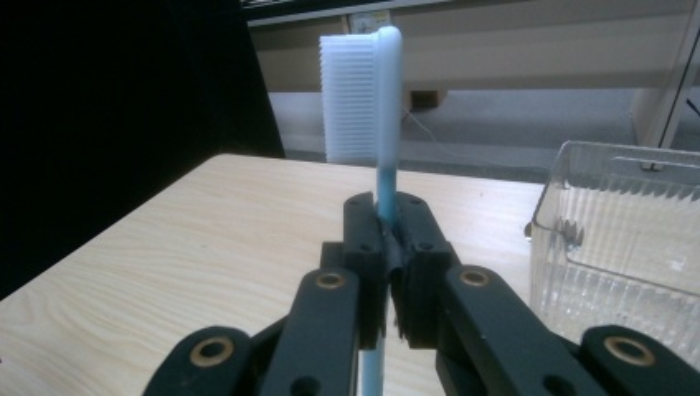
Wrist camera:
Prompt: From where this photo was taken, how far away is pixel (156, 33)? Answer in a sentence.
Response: Pixel (156, 33) sits about 1.26 m away.

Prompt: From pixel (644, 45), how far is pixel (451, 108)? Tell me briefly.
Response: Estimated: 1.11 m.

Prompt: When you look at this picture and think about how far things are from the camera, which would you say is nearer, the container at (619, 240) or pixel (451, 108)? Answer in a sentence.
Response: That would be the container at (619, 240).

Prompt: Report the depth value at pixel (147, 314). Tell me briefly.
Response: Estimated at 0.35 m.

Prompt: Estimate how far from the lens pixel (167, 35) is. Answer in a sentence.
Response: Its depth is about 1.31 m.

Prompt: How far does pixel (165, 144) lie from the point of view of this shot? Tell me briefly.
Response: About 1.35 m from the camera.

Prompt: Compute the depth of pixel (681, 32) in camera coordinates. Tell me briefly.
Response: 1.13 m, roughly.

